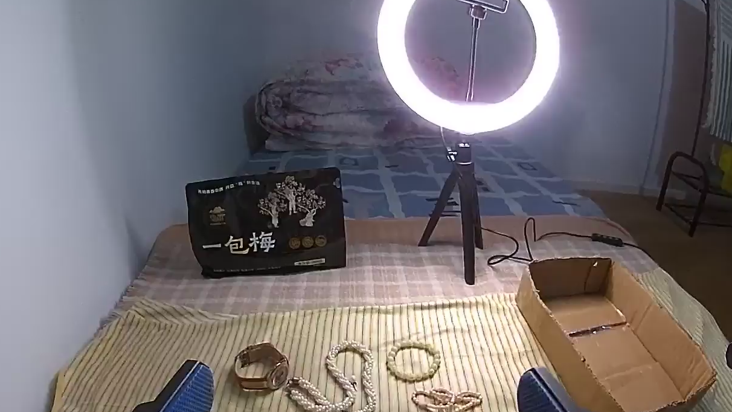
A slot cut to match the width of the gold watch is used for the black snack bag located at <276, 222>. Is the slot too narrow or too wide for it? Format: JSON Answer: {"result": "too narrow"}
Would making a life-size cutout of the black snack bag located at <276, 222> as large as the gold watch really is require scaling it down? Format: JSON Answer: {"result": "yes"}
